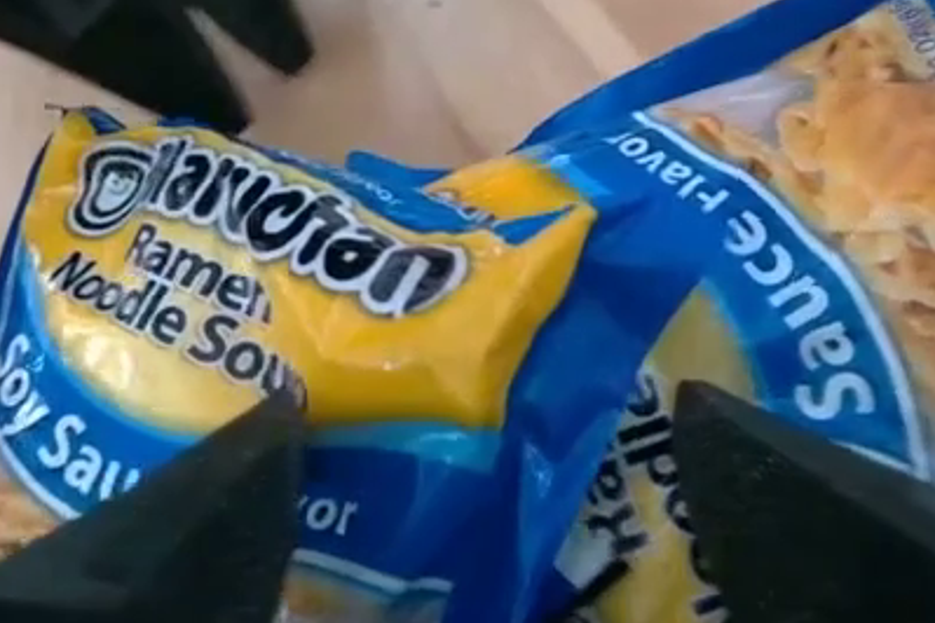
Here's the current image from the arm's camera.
What's the approach distance from the fingertips to the yellow-and-blue soy sauce packet seen at (303, 305) in meters?
Looks like 0.007 metres.
which way in the cam pic up or down so the jaws face the yellow-and-blue soy sauce packet seen at (303, 305)
Looks like up.
distance from camera to the blue packet seen at (842, 162) in meters?
That's 0.112 metres.
For alignment with the yellow-and-blue soy sauce packet seen at (303, 305), what lateral step should the arm take in meters?
Should be 0.027 metres left.
Measure the sideways offset of the blue packet seen at (842, 162) from the jaws. Report lengths in meters.
Maybe 0.052 metres right.
Up or down in my own frame, to aim at the blue packet seen at (842, 162)?
Up, as the camera sees it.
